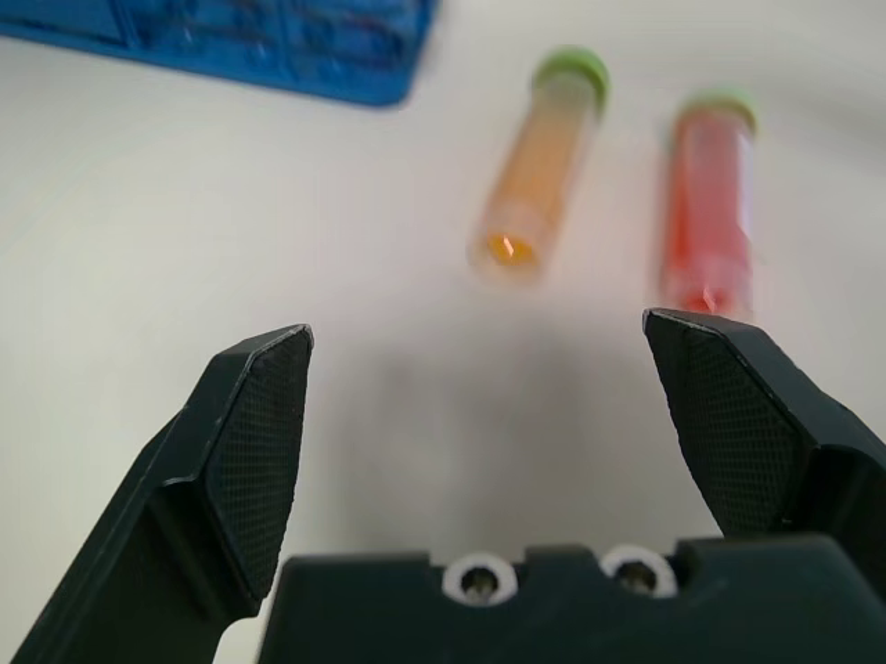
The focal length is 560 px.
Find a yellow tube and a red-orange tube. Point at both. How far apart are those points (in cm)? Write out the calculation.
Yellow tube: at (541, 162), depth ~ 20.6 cm
Red-orange tube: at (712, 202), depth ~ 19.9 cm
Gap in the image plane ~ 6.2 cm
Depth gap = 20.6 - 19.9 = 0.7 cm
Distance = sqrt(gap in the image plane**2 + depth gap**2) = sqrt(6.2**2 + 0.7**2) = 6.2 cm
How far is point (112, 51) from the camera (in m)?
0.245
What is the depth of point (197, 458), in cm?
6.1
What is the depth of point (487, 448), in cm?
16.1
